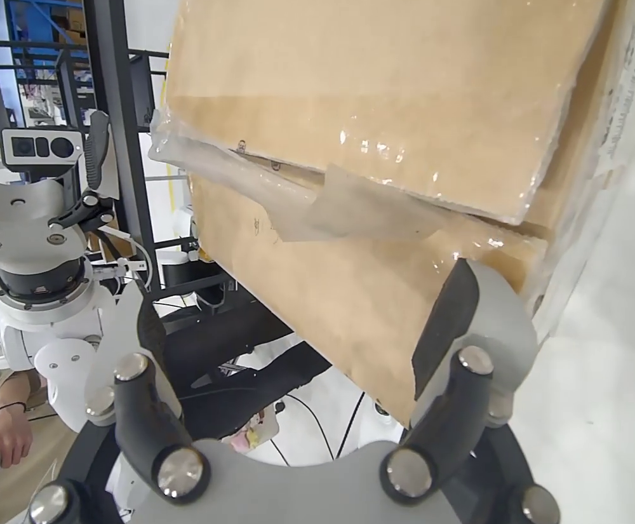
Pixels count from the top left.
<question>Estimate depth: pixel (59,157).</question>
<answer>approximately 10.1 inches</answer>
<question>Tell me the distance from the viewpoint to pixel (484,277).</question>
<answer>approximately 3.4 inches</answer>
<question>Of the two, pixel (134,457) and pixel (543,47), which is closest to the camera?</question>
<answer>pixel (134,457)</answer>
<question>Depth ordering question: pixel (72,408) in front of pixel (238,140) relative to the camera?</question>
<answer>no</answer>
<question>How far would I have to move to get from pixel (134,457) to pixel (543,47) in a straight line?</question>
<answer>approximately 5.6 inches</answer>
